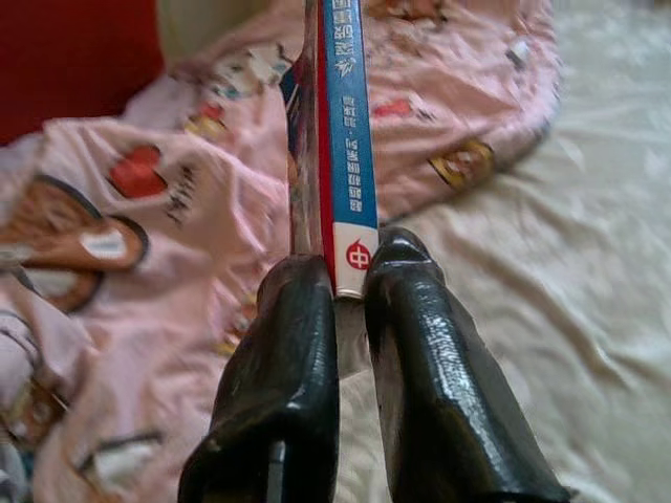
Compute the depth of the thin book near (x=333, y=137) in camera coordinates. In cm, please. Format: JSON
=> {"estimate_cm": 11.2}
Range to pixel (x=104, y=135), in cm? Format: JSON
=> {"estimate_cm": 48.5}
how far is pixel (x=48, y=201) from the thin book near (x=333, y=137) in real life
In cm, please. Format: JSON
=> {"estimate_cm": 44.5}
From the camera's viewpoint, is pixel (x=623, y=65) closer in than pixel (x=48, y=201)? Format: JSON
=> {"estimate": false}
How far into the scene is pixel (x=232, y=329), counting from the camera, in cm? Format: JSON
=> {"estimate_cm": 41.2}
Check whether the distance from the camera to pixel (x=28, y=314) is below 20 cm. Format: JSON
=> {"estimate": false}
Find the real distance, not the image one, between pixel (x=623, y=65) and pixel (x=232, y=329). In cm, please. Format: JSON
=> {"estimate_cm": 72.8}
